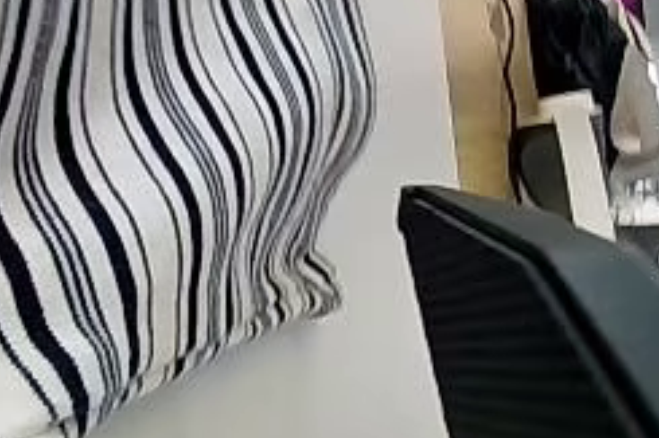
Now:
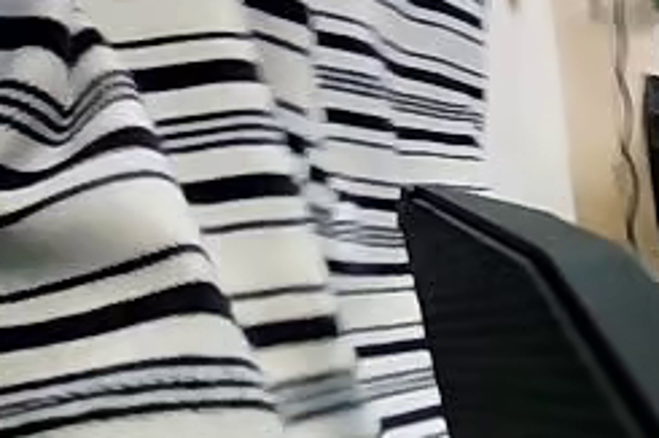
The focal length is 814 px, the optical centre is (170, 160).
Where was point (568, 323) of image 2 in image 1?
on the gripper
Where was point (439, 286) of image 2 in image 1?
on the gripper
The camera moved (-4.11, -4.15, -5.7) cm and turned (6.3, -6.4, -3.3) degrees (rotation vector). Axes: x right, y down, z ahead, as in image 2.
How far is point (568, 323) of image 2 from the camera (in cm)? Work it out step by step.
Match in image 1: it moves with the camera, so can't triangulate
Depth ≈ 6.4 cm
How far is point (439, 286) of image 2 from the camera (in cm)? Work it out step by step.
Match in image 1: it moves with the camera, so can't triangulate
Depth ≈ 8.5 cm
